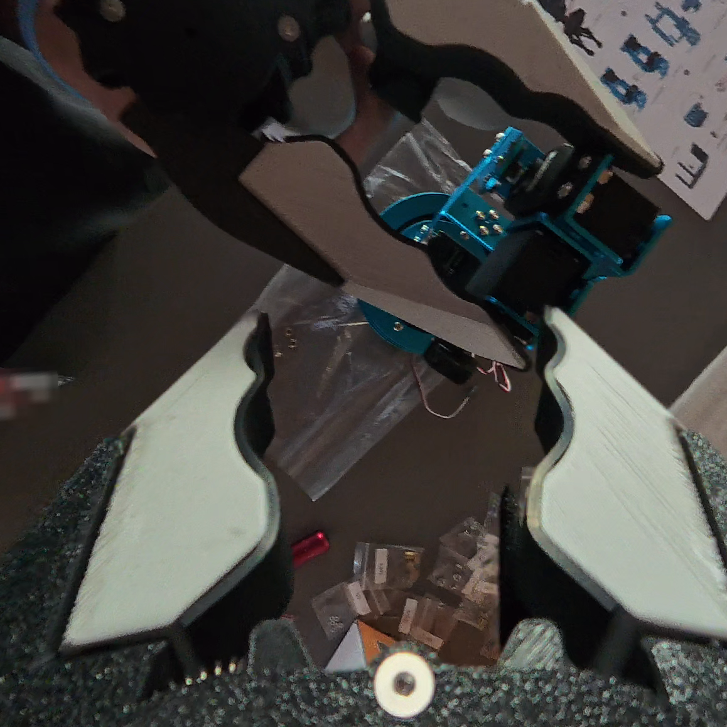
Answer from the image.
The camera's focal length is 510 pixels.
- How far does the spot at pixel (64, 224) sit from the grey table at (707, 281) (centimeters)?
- Estimated: 56.8 centimeters.
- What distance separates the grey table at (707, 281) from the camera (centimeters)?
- 48.1 centimeters or so.
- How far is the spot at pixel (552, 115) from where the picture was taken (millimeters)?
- 150 millimeters from the camera.
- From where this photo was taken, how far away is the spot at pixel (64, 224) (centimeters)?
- 37.8 centimeters or so.
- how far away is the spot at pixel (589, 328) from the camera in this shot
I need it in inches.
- About 18.5 inches.
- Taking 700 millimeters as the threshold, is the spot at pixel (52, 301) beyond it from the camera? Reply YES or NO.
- NO
